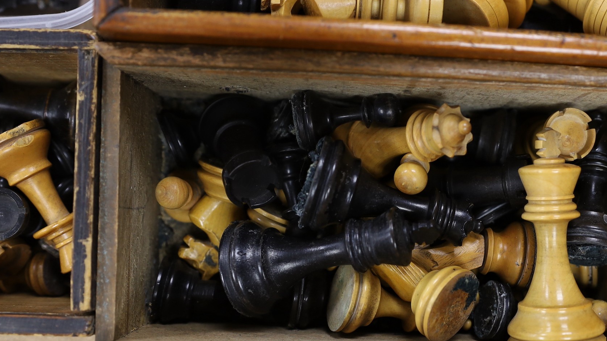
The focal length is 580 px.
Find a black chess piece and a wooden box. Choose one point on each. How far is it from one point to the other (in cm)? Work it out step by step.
Black chess piece: at (297, 258), depth ~ 21.1 cm
Wooden box: at (407, 79), depth ~ 20.3 cm
Offset across the image ~ 7.4 cm
Depth offset = 21.1 - 20.3 = 0.8 cm
Straight-line distance = sqrt(offset across the image**2 + depth offset**2) = sqrt(7.4**2 + 0.8**2) = 7.4 cm
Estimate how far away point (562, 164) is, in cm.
21.0
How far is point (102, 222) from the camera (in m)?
0.200
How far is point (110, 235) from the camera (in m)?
0.201
